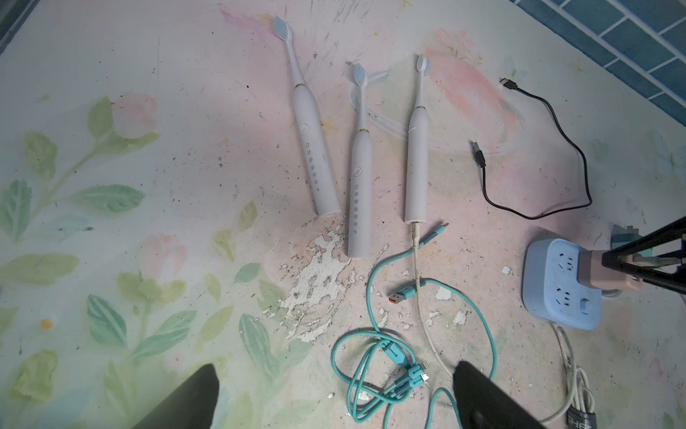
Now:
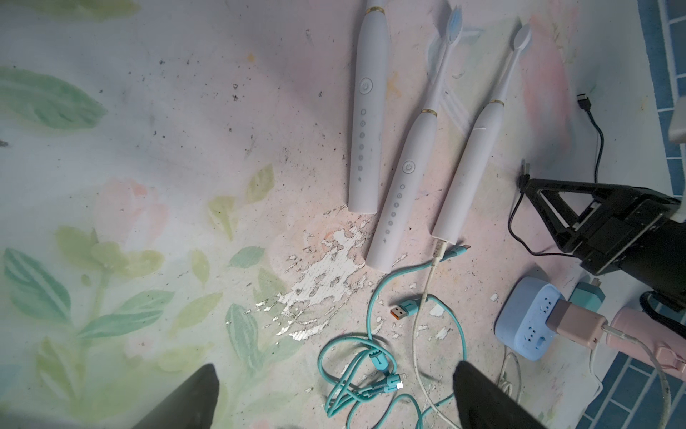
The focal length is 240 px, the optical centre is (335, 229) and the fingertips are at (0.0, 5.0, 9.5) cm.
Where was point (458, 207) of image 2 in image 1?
[416, 190]
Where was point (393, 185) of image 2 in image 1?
[351, 189]
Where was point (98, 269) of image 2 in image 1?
[143, 300]
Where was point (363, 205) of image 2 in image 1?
[326, 207]
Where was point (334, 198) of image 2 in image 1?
[307, 212]
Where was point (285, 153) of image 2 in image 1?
[261, 190]
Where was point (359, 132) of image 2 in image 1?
[308, 159]
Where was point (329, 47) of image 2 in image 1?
[276, 117]
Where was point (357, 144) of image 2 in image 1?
[310, 167]
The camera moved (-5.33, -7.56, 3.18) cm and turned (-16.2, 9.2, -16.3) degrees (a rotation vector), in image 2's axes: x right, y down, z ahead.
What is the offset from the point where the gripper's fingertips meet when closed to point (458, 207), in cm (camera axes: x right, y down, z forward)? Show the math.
Same point in image 1: (416, 190)
Lens distortion: small
Corrected for the turn = (416, 190) rotated by (16.2, -9.2, 16.3) degrees = (397, 140)
Shift in y = 140 - 207 = -67 px
Pixels from centre = 140 - 229 = -89 px
Depth = (focal length * move down - pixels from centre * move ahead) / shift = (240 * (-7.56) - (-89) * 3.18) / (-67) = (-1814.4 - (-283.02)) / (-67) = -1531.38 / (-67) = 22.9 cm
Right of the camera = (x - centre x) * depth / focal length = (458 - 335) * 22.9 / 240 = 11.7 cm
Down from the camera = (y - centre y) * depth / focal length = (207 - 229) * 22.9 / 240 = -2.1 cm
From the fingertips = (right, down, depth) - fingertips = (11.7, -2.1, 22.9) - (0.0, 5.0, 9.5) = (11.7, -7.1, 13.4) cm
Is that point where the fingertips would close? no
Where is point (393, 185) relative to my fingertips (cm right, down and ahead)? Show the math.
Same point in image 1: (351, 189)
Lens distortion: small
Corrected for the turn = (351, 189) rotated by (16.2, -9.2, 16.3) degrees = (334, 116)
Shift in y = 116 - 185 = -69 px
Pixels from centre = 116 - 229 = -113 px
Depth = (focal length * move down - pixels from centre * move ahead) / shift = (240 * (-7.56) - (-113) * 3.18) / (-69) = (-1814.4 - (-359.34)) / (-69) = -1455.06 / (-69) = 21.1 cm
Right of the camera: about 5.1 cm
Down from the camera: about -3.6 cm
From the fingertips = (right, down, depth) - fingertips = (5.1, -3.6, 21.1) - (0.0, 5.0, 9.5) = (5.1, -8.6, 11.6) cm
Is that point where the fingertips would close? no
